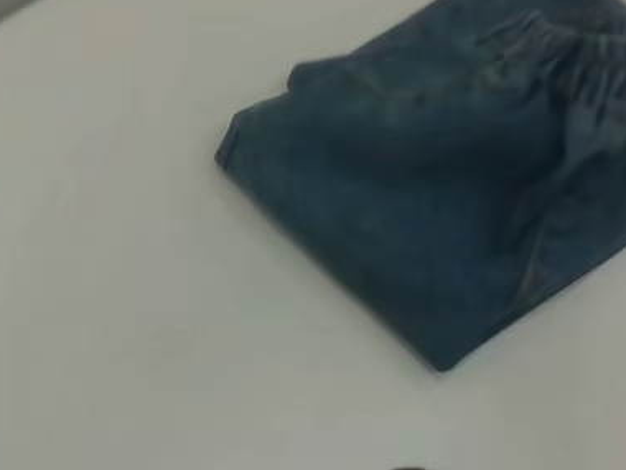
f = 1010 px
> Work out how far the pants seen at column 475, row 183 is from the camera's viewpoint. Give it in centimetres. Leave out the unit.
63.2
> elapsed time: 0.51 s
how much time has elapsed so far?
0.51 seconds have elapsed.
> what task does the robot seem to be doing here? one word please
folding
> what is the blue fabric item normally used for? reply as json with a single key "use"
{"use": "being worn as clothing"}
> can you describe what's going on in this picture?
a dark blue, denim-looking garment with a gathered, elastic-looking section lies on a plain pale surface. it runs off the top right of the view, and the rest of the surface is mostly empty. a tiny bit of something dark pokes in at the bottom edge.
